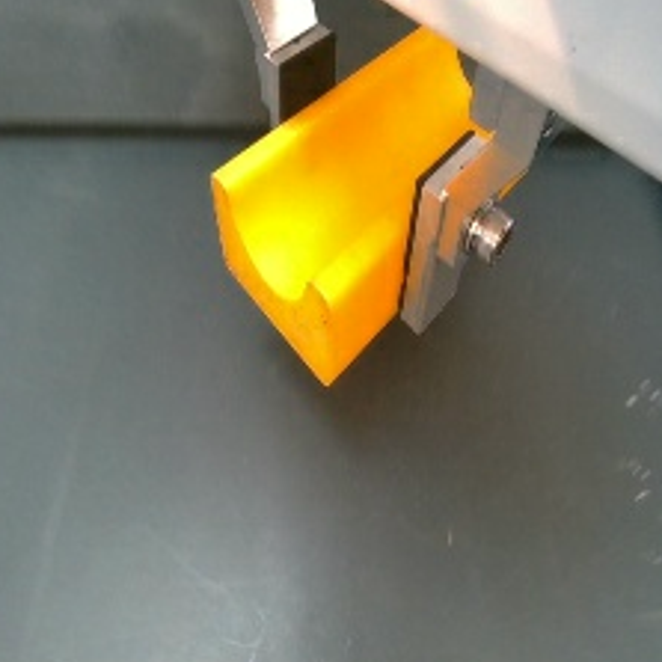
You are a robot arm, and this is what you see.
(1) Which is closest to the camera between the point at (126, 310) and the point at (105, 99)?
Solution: the point at (126, 310)
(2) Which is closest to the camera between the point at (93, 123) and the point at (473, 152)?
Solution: the point at (473, 152)
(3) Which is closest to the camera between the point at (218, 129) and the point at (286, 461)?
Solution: the point at (286, 461)
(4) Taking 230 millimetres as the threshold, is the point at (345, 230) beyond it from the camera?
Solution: nope
